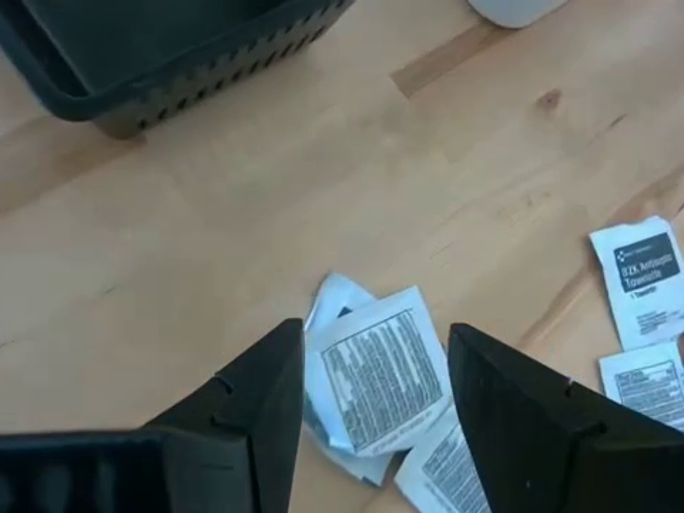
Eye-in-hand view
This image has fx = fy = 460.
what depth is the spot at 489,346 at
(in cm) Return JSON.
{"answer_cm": 9.0}
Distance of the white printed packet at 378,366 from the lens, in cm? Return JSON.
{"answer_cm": 16.3}
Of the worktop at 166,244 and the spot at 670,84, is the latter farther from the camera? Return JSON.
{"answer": true}
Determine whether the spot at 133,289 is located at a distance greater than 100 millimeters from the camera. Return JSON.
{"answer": true}
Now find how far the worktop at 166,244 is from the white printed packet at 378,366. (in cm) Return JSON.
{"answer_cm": 8.3}
